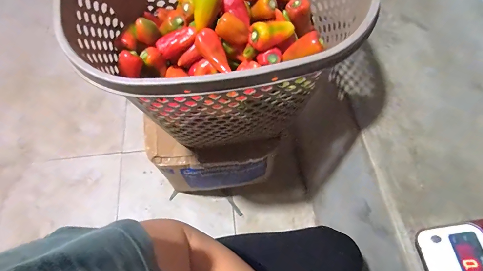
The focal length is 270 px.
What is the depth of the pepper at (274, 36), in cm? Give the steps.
Endpoints: (249, 36), (294, 33)
Real size ≈ 7.6 cm
Size in pixels = sqrt((294 - 249)^2 + (36 - 33)^2) = 45 px
Distance from the camera = focal length * real size / size in pixels = 270 * 7.6 / 45 = 45.6 cm
